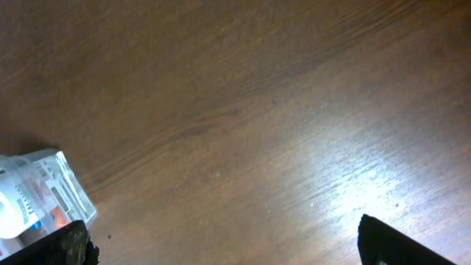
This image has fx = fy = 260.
Q1. How far would the fingers have to move in a straight line to touch the white bottle at pixel <0, 214>?
A. 11.8 centimeters
B. 54.2 centimeters
C. 116.1 centimeters
D. 25.3 centimeters
A1. D. 25.3 centimeters

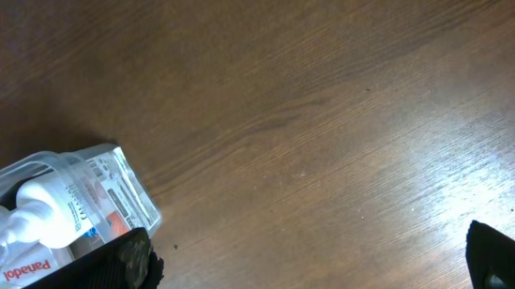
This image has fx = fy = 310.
Q2. How far would the fingers have to move in a straight line to touch the white bottle at pixel <48, 220>?
A. 5.8 centimeters
B. 15.5 centimeters
C. 25.3 centimeters
D. 9.5 centimeters
A2. C. 25.3 centimeters

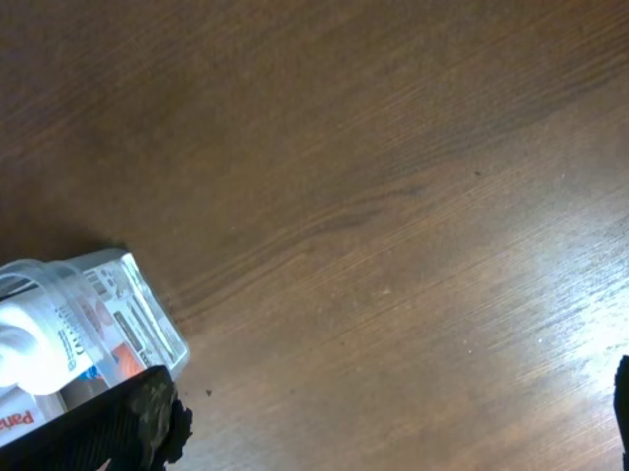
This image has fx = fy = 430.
Q3. How far would the fingers have to move in a straight line to touch the white bottle at pixel <30, 355>?
A. 25.2 centimeters
B. 13.7 centimeters
C. 46.7 centimeters
D. 86.3 centimeters
A3. A. 25.2 centimeters

